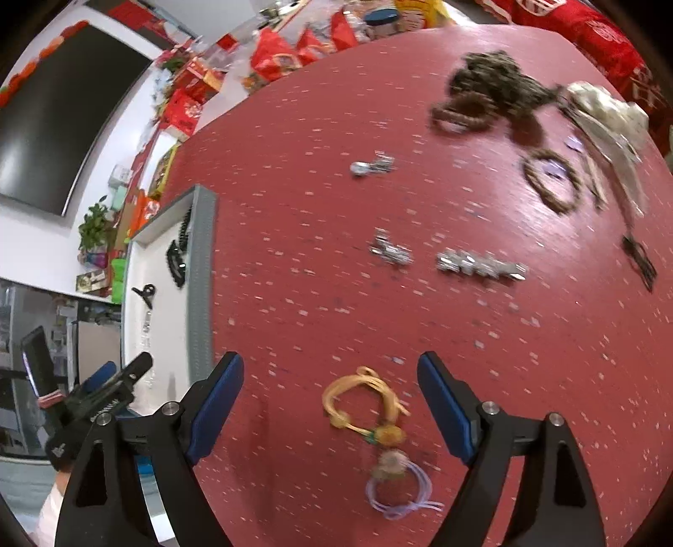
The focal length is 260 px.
**in the picture how much farther away the spot at (x=337, y=69) is than the spot at (x=407, y=502)
(Unit: centimetres) A rough figure will do.**
roughly 12 cm

**Estimate depth: the spot at (x=272, y=415). (Unit: centimetres) A rough figure will do.**
roughly 21 cm

**Which is nearest the camera out of the spot at (x=197, y=211) and the spot at (x=319, y=323)?**
the spot at (x=319, y=323)

**quick q: the spot at (x=520, y=311) farther from cam than the spot at (x=311, y=481)? True or false?**
false

**Compute the norm of the vector from the spot at (x=272, y=415) to the spot at (x=337, y=69). (Unit: centimetres) A rough figure will do.**
roughly 42 cm

